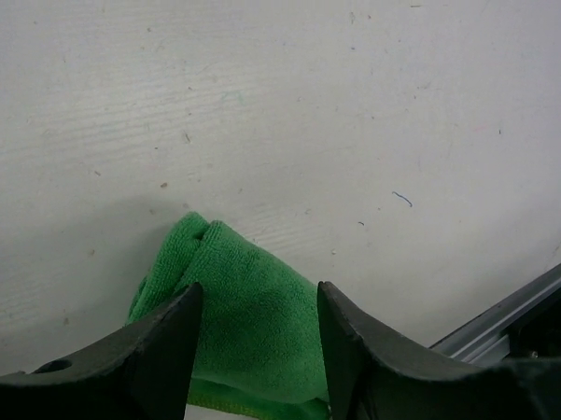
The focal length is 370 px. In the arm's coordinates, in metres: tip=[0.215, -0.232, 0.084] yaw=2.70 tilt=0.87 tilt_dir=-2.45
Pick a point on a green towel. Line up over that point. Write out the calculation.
Green towel: pixel (259, 368)
Spot straight below the gripper: (247, 280)
Error right in the image ≈ 0.006 m
Error up in the image ≈ -0.041 m
Image right, in the arm's axes = (cos(yaw), sin(yaw)) = (cos(2.70), sin(2.70)) = (-0.904, 0.427)
Image up, in the arm's axes = (-sin(yaw), cos(yaw)) = (-0.427, -0.904)
Move = error right * image right + error up * image up = 0.006 * (-0.904, 0.427) + (-0.041) * (-0.427, -0.904) = (0.012, 0.040) m
Goal = tip + move = (0.215, -0.232) + (0.012, 0.040) = (0.227, -0.192) m
Length of the move = sqrt(0.012^2 + 0.040^2) = 0.042 m
Lined up to begin with (within 0.02 m)? 0.042 >= 0.02, so no
